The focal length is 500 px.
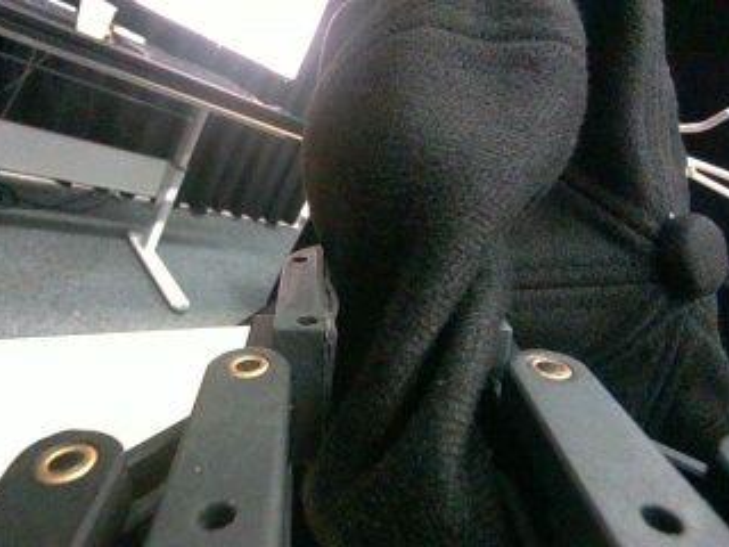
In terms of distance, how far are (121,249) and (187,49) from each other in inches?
30.46

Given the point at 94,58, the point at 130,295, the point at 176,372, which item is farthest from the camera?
the point at 130,295

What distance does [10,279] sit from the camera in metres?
1.37

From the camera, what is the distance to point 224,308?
1832 millimetres

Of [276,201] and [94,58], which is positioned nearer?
[94,58]

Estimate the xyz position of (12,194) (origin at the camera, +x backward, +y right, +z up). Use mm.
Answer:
(-1769, -1342, 300)

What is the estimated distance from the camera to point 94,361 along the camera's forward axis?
0.48 m

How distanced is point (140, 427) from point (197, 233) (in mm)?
1953

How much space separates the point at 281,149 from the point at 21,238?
1244 millimetres

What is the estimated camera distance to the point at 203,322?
1688 millimetres

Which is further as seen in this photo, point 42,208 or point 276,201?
point 276,201

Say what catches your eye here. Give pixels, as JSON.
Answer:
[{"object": "knitted fabric", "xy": [456, 263]}]

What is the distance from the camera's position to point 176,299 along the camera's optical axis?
1.67 metres

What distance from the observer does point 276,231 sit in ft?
9.25

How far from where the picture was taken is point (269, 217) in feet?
8.69

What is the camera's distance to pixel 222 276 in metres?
2.04

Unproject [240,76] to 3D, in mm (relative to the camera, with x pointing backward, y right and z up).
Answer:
(-1863, -479, 757)

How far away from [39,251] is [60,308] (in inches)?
12.23
